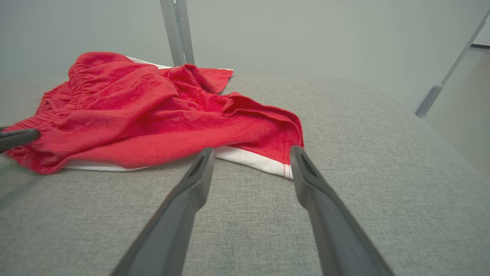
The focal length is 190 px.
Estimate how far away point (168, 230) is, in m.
0.062
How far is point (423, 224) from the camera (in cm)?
15.9
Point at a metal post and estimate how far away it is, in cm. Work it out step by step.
Position in the image: (177, 30)
Opposite edges: (166, 33), (189, 30)
Size in the image = √((189 - 166)² + (33 - 30)²) = 23 px
Actual size ≈ 7.5 cm
Depth = focal length · actual size / size in the image = 190 · 7.5 / 23 = 62.0 cm
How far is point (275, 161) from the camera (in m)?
0.191
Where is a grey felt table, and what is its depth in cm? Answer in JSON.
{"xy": [363, 153], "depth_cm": 21.9}
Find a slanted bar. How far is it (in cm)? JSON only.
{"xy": [429, 101], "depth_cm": 73.3}
